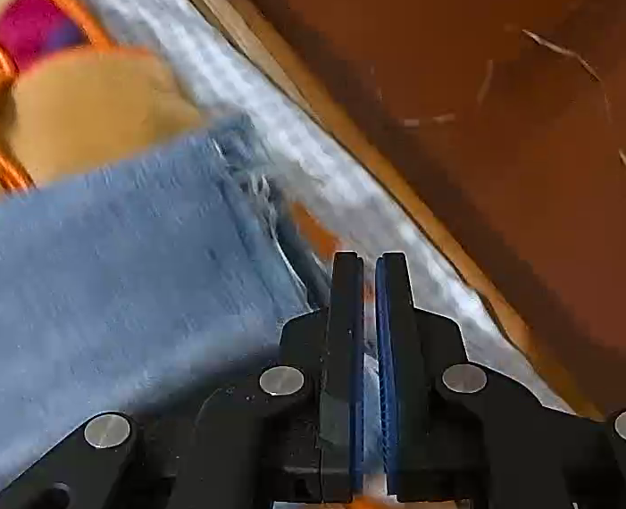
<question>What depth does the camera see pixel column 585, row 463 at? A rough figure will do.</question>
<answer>3 in</answer>
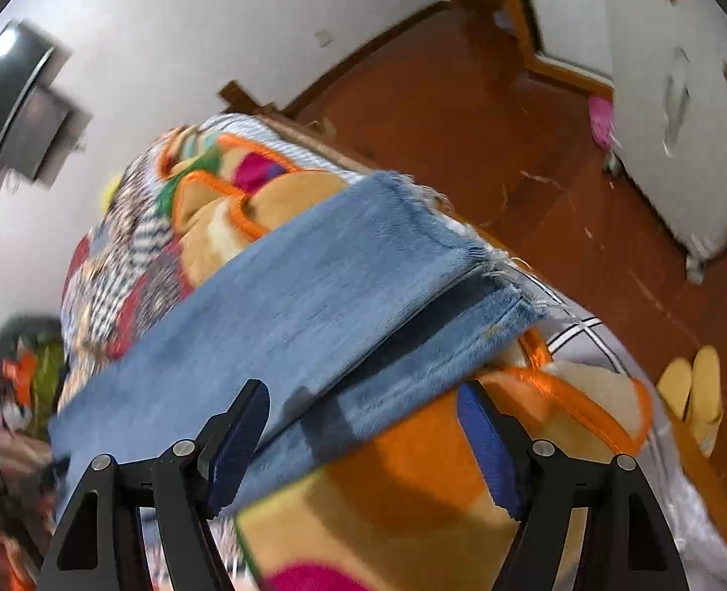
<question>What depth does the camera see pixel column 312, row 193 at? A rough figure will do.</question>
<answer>10 in</answer>
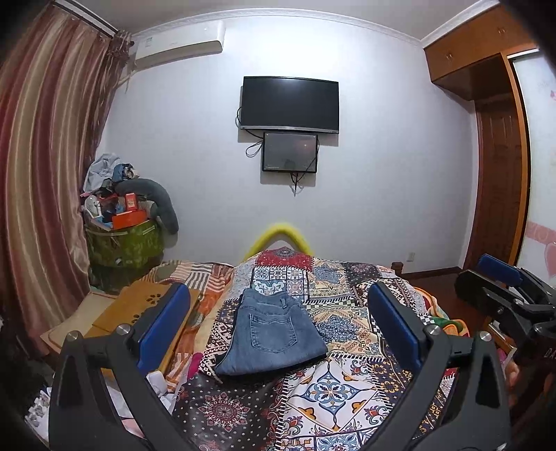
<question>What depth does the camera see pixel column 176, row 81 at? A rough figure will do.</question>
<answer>54 in</answer>
